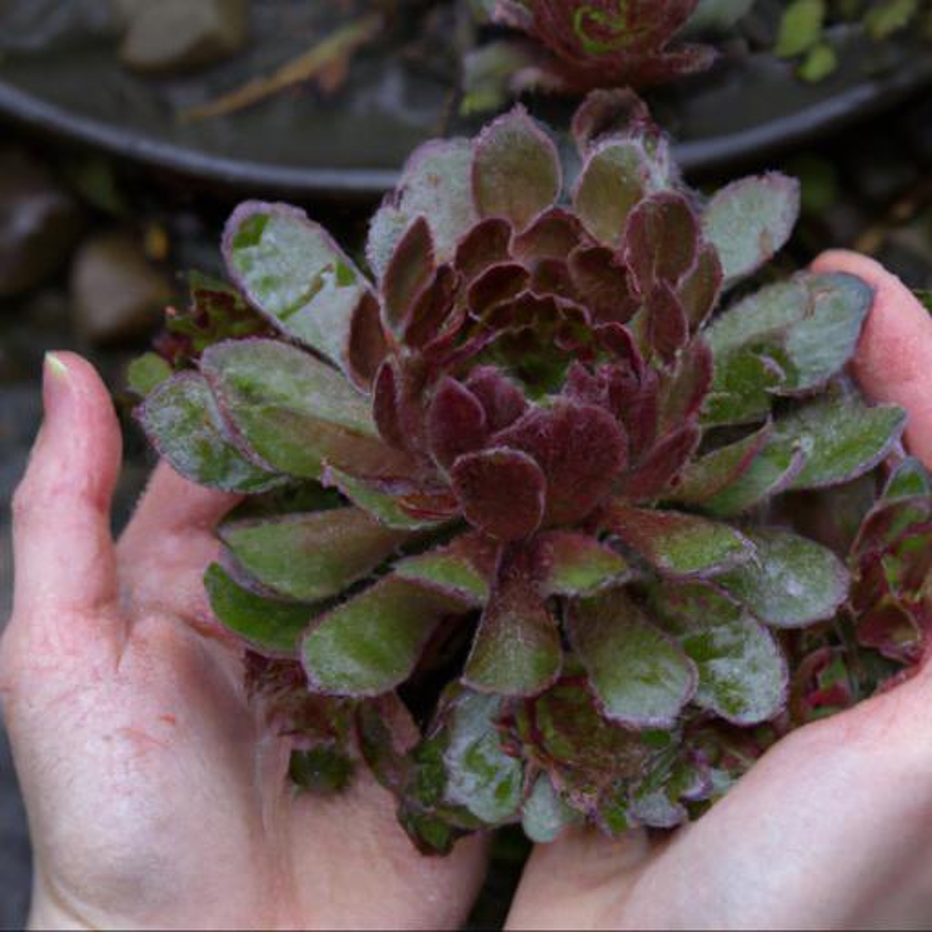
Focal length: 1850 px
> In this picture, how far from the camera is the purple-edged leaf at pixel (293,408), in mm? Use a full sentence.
The range from the camera to the purple-edged leaf at pixel (293,408) is 382 millimeters.
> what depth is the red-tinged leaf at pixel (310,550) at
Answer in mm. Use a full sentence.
The red-tinged leaf at pixel (310,550) sits 370 millimeters from the camera.
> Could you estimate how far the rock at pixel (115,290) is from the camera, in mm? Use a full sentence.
From the viewpoint of this photo, the rock at pixel (115,290) is 646 millimeters away.
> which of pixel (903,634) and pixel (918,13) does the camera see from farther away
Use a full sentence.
In terms of distance to the camera, between pixel (903,634) and pixel (918,13) the larger belongs to pixel (918,13).
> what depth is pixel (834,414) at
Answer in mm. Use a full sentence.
Pixel (834,414) lies at roughly 384 millimeters from the camera.
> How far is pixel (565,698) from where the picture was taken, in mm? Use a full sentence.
Pixel (565,698) is at a depth of 376 millimeters.
